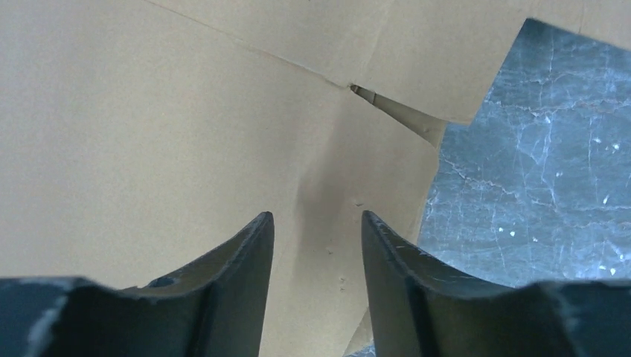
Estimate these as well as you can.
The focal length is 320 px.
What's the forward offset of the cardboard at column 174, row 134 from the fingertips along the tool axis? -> roughly 3.2 inches
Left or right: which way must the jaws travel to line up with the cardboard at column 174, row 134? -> left
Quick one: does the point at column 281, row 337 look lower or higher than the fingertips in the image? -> lower
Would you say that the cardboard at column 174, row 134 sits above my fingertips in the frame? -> yes
